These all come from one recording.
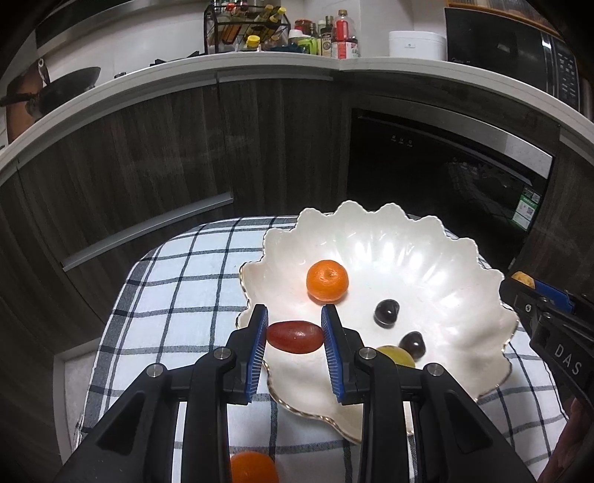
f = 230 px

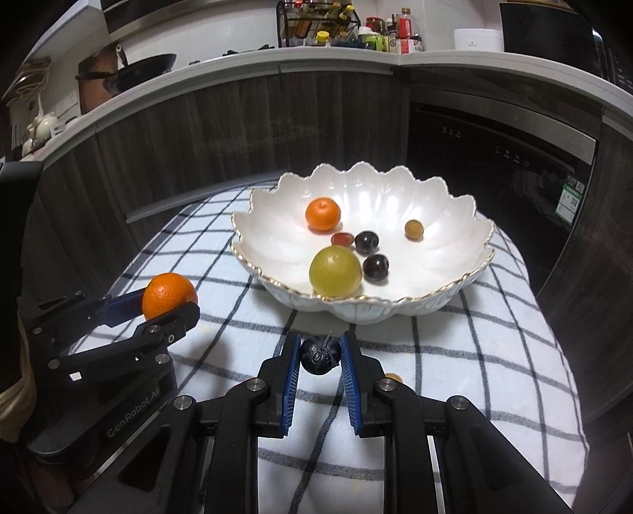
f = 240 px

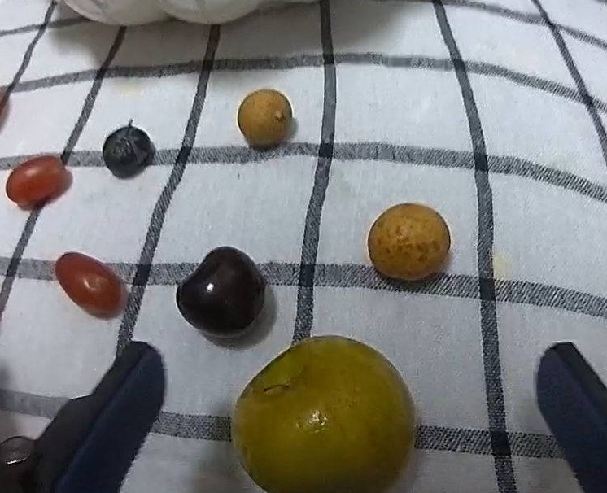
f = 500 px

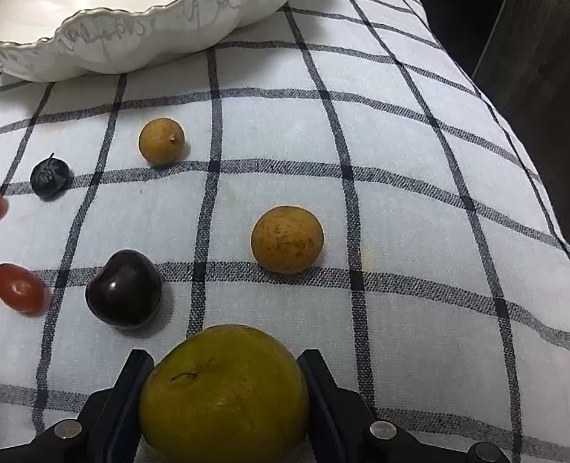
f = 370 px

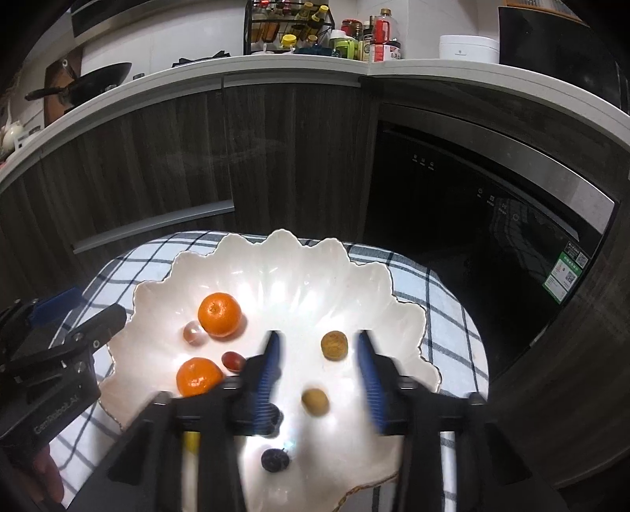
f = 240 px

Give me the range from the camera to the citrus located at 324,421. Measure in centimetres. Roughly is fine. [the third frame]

11 cm.

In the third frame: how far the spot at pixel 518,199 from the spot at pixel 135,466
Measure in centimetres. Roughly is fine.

17 cm.

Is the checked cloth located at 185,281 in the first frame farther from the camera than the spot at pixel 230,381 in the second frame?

Yes.

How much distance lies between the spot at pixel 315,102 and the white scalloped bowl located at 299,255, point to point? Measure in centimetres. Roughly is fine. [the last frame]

48 cm.

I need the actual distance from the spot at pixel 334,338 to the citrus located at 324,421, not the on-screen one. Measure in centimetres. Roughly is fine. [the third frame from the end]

3 cm.

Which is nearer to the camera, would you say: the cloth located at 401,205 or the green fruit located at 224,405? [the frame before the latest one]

The green fruit.

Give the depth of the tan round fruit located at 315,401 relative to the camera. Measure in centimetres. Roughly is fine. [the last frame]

18 cm.

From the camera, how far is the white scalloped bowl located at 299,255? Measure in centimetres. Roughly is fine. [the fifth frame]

27 cm.

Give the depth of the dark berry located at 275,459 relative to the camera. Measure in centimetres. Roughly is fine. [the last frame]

14 cm.

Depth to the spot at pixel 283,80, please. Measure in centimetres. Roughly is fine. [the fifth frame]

45 cm.

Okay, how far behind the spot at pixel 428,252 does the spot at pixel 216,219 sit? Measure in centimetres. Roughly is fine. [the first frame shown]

37 cm.

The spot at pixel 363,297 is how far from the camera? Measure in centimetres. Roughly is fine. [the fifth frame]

24 cm.

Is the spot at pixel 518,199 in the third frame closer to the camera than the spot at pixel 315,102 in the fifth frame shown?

Yes.

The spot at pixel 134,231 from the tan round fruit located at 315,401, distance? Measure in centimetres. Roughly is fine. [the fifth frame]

68 cm.

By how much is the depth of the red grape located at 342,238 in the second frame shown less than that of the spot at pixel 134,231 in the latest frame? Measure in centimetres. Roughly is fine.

26 cm.

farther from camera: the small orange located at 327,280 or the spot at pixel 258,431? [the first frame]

The small orange located at 327,280.

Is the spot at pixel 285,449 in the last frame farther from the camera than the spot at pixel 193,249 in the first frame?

No.

